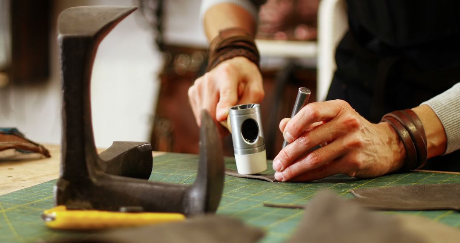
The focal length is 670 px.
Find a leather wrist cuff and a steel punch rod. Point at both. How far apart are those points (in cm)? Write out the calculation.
Leather wrist cuff: pixel (409, 137), depth ≈ 75.7 cm
Steel punch rod: pixel (299, 104), depth ≈ 73.9 cm
Difference across the image ≈ 13.3 cm
Depth difference = 75.7 − 73.9 = 1.8 cm
Total distance = √(difference across the image² + depth difference²) = √(13.3² + 1.8²) = 13.4 cm
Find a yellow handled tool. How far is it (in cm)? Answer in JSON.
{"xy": [103, 218], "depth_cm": 55.5}
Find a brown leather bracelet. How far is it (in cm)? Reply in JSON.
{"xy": [413, 132], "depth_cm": 75.3}
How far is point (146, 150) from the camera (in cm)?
71.2
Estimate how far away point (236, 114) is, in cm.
74.3
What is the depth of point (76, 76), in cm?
58.5
